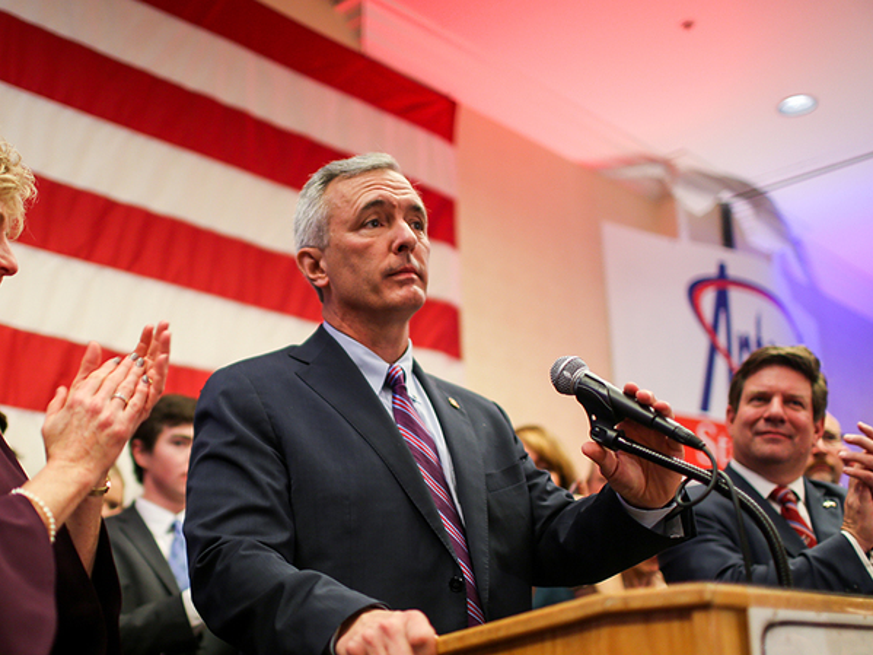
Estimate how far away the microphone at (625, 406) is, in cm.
137.8
